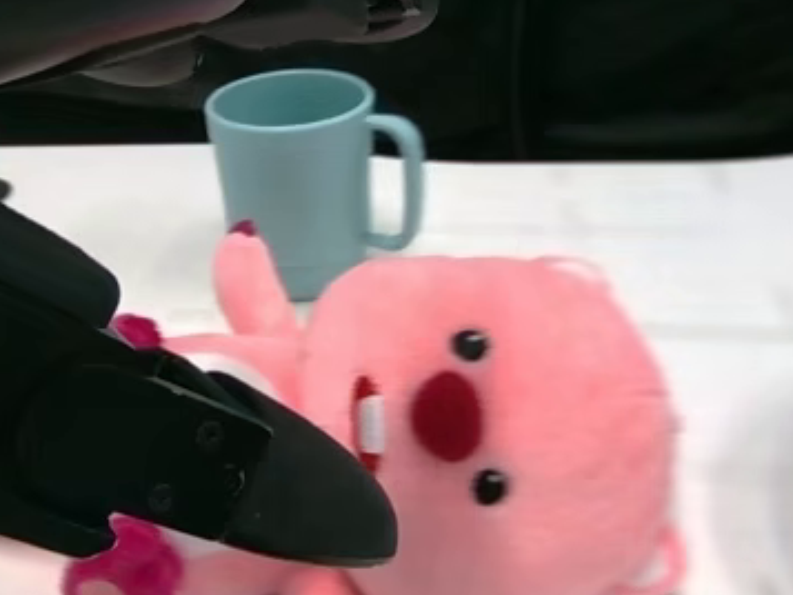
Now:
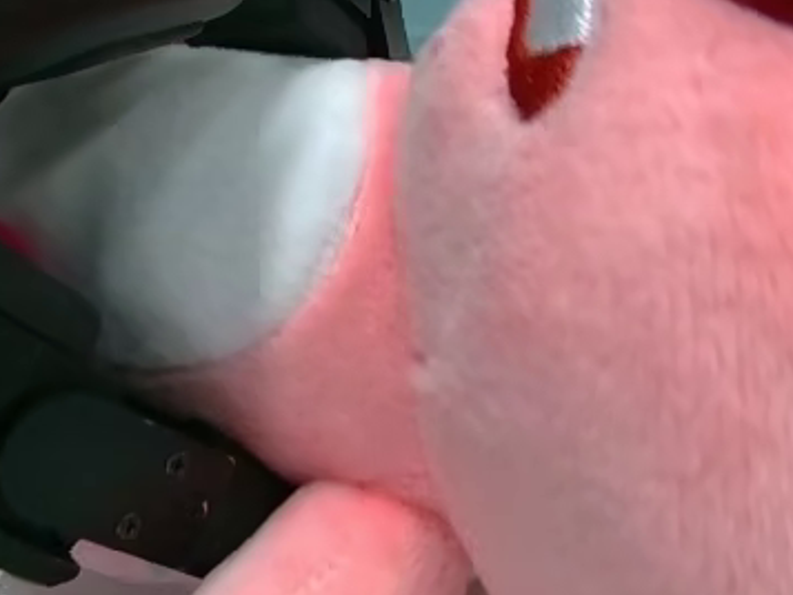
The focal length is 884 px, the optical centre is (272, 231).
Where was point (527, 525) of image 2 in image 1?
[409, 556]
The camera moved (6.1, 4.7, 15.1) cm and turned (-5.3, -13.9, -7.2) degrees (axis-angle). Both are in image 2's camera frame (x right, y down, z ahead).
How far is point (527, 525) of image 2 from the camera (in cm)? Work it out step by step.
Match in image 1: (409, 556)
Lens distortion: small
Without the rotation = (409, 556) rotated by (5.3, 13.9, 7.2) degrees = (594, 512)
Parallax in x = 594 − 527 = 67 px
Pixels from centre = 594 − 272 = 322 px
Depth = (focal length × move right − pixels from centre × move ahead) / parallax = (884 × 6.1 − 322 × 15.1) / 67 = (5392.4 − 4862.2) / 67 = 530.2 / 67 = 7.9 cm
